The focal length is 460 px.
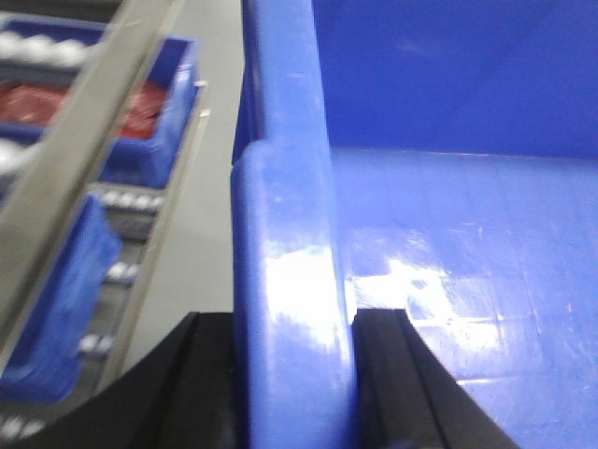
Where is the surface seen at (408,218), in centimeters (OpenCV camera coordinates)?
(8.2, 1.0, 30.8)

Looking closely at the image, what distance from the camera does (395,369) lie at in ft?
0.263

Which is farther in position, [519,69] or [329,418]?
[519,69]

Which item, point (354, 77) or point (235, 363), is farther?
point (354, 77)

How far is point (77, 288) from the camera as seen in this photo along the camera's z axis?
2.669 ft

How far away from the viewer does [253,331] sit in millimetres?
81

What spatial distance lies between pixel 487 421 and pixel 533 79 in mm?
254

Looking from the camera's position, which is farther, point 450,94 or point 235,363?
point 450,94

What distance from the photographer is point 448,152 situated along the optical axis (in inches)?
13.12

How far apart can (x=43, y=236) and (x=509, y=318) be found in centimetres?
33.4

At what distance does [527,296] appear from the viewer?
306mm

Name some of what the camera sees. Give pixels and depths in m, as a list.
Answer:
- slanted steel rail (76, 168): 0.391 m
- blue bin (291, 235): 0.092 m

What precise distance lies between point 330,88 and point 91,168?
0.251m

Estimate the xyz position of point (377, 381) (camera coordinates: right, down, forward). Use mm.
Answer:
(15, 30, 77)

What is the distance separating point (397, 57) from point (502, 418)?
8.42 inches

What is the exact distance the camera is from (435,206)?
0.315 metres

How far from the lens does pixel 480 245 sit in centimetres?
31.1

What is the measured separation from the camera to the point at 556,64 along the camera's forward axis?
260 millimetres
